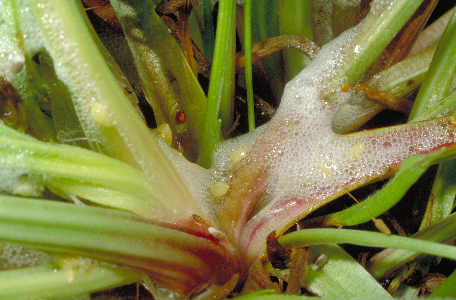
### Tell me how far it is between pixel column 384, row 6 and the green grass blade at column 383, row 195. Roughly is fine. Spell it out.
three centimetres

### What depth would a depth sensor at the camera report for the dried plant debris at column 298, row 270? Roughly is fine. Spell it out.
five centimetres

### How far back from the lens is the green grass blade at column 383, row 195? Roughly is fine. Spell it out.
five centimetres

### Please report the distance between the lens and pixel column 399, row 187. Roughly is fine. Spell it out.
five centimetres

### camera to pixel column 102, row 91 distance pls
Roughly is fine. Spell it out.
five centimetres

